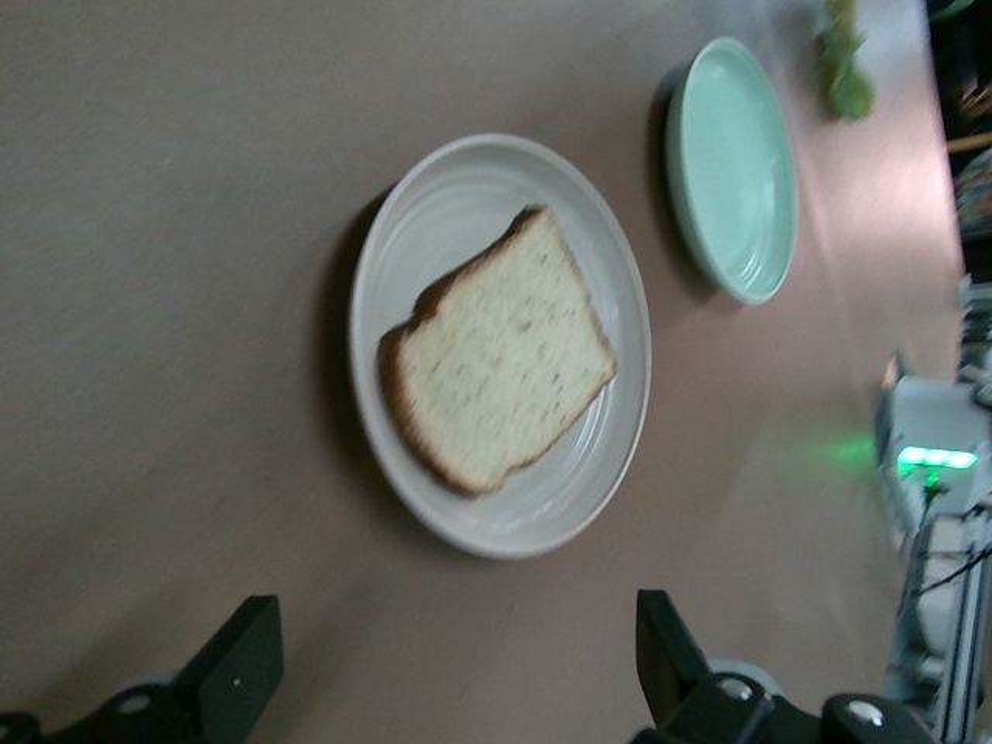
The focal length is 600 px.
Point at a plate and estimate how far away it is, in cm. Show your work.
Location: (456, 202)
Edge pixels: (483, 135), (516, 557)
Size in pixels = sqrt((516 - 483)**2 + (557 - 135)**2) = 423 px
Real size ~ 19.9 cm
Distance from the camera = focal length * real size / size in pixels = 600 * 19.9 / 423 = 28.2 cm
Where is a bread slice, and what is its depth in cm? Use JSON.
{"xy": [501, 357], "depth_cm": 28.7}
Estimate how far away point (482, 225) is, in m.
0.30
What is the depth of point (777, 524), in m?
0.56
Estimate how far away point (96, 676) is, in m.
0.19
